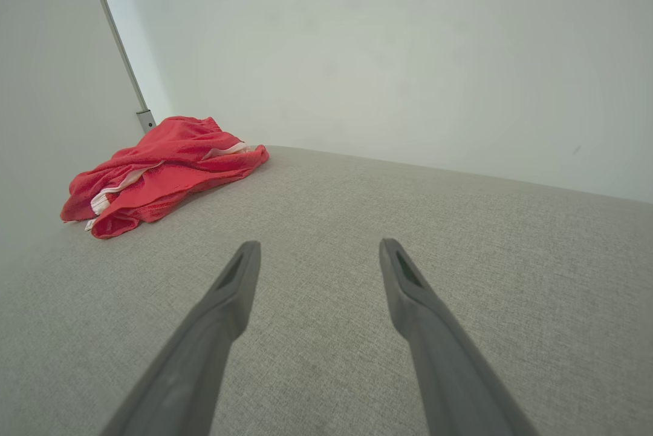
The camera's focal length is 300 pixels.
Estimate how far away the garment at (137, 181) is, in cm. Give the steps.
Physical span ≈ 26.0 cm
Edge pixels: (62, 218), (232, 135)
Span in the image = √((232 − 62)² + (218 − 135)²) = 189 px
Depth = focal length × physical span ÷ span in the image = 300 × 26.0 ÷ 189 = 41.3 cm
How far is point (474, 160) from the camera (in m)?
0.53
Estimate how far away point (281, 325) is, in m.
0.20
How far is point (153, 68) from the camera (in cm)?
95.5
